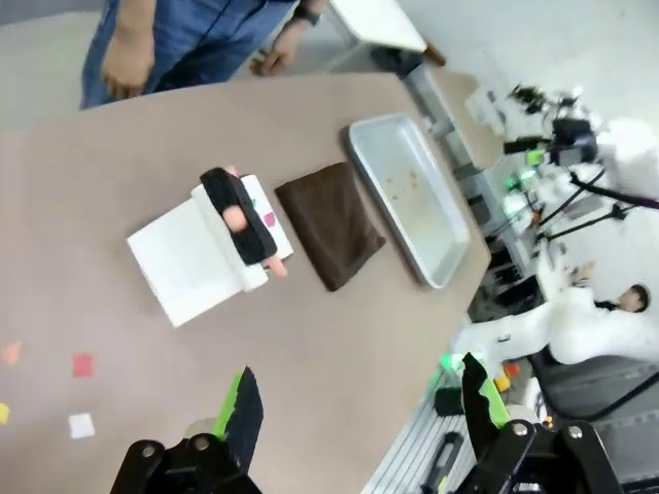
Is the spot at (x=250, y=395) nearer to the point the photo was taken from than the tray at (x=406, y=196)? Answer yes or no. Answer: yes
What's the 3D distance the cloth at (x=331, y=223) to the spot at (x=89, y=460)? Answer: 441 mm
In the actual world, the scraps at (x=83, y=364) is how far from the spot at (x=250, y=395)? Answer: 251 mm
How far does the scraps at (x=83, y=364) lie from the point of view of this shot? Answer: 278 mm
